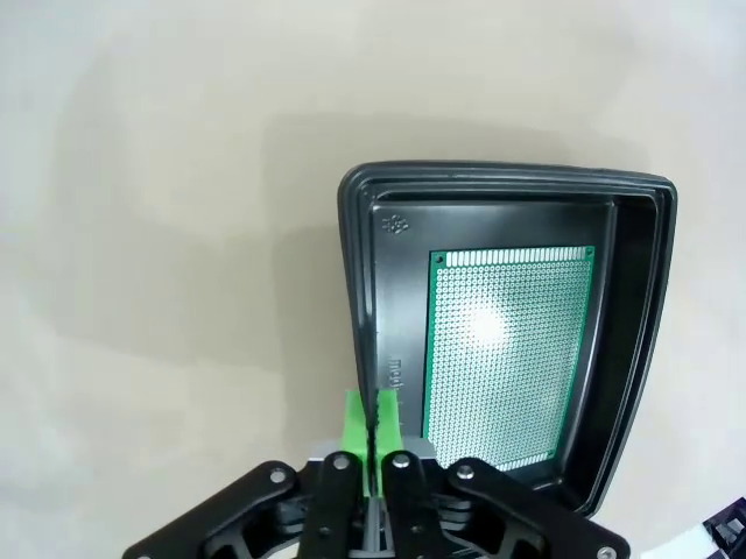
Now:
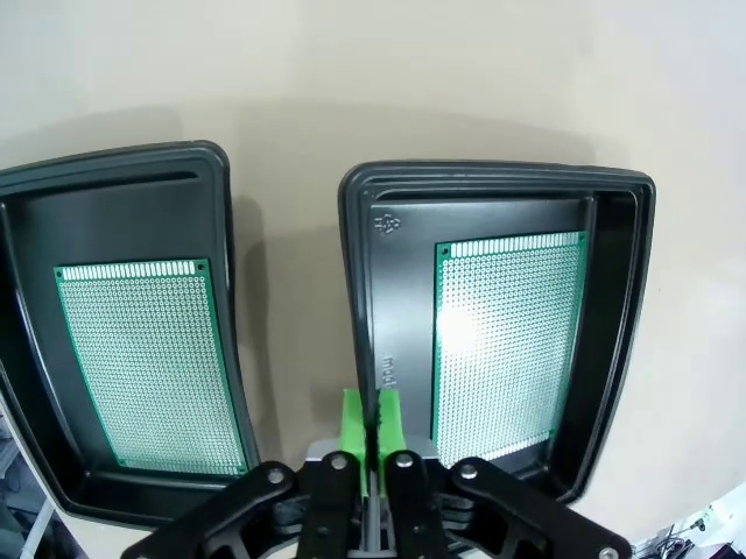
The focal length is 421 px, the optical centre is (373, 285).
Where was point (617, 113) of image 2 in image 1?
[52, 155]
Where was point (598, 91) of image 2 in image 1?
[30, 140]
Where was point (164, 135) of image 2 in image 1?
out of view
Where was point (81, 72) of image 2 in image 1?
out of view
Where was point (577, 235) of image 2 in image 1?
moved
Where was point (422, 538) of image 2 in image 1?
on the gripper
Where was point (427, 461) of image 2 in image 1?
on the gripper
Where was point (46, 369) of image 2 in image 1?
out of view
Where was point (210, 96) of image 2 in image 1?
out of view
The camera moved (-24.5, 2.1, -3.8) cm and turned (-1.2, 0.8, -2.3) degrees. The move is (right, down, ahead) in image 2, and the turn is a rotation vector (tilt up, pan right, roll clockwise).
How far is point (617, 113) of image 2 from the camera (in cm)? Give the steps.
In image 1: (52, 155)
Lens distortion: too large to triangulate
Estimated depth ~ 16.4 cm
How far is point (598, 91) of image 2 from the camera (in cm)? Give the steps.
In image 1: (30, 140)
Lens distortion: too large to triangulate
Estimated depth ~ 16.0 cm
